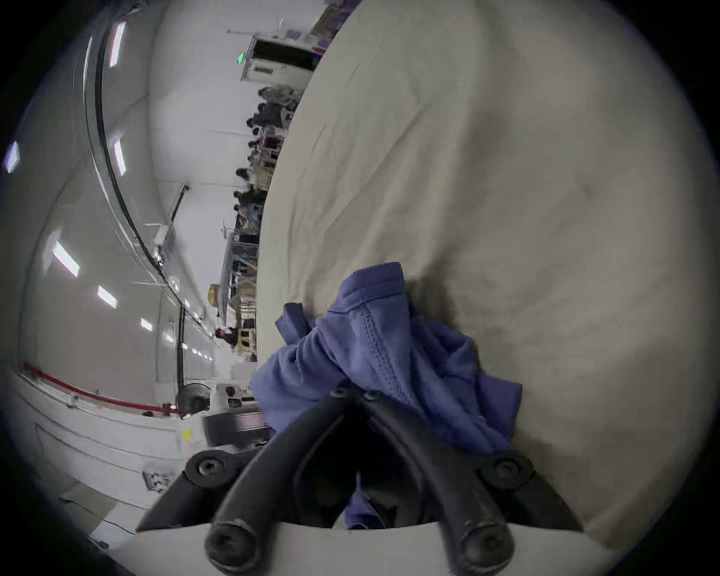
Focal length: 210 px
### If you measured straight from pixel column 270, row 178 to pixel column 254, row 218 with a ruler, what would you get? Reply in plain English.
Somewhere around 6.1 ft.

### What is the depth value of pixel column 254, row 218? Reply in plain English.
Roughly 19.6 ft.

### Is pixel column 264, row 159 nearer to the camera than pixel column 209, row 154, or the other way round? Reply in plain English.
Going with pixel column 264, row 159.

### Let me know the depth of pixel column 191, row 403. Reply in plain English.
3.4 ft from the camera.

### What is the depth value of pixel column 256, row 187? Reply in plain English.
It's 15.2 ft away.

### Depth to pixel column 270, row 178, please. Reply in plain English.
Roughly 15.0 ft from the viewpoint.

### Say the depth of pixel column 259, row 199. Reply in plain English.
17.0 ft or so.

